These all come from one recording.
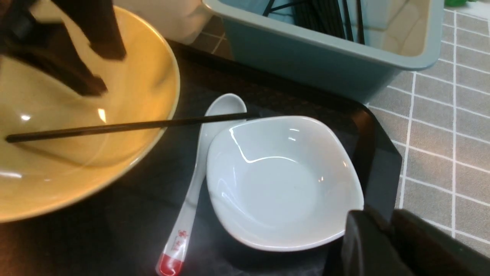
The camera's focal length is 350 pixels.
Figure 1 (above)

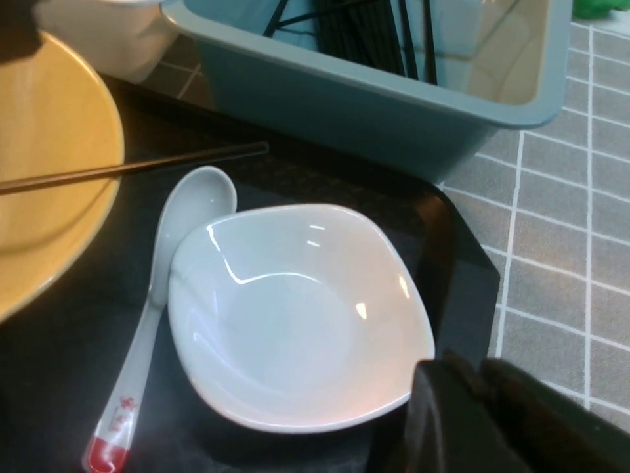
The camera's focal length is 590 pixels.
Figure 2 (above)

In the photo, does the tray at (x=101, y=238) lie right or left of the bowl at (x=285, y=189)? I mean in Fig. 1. left
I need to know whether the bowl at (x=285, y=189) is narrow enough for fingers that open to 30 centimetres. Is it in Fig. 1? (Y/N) Y.
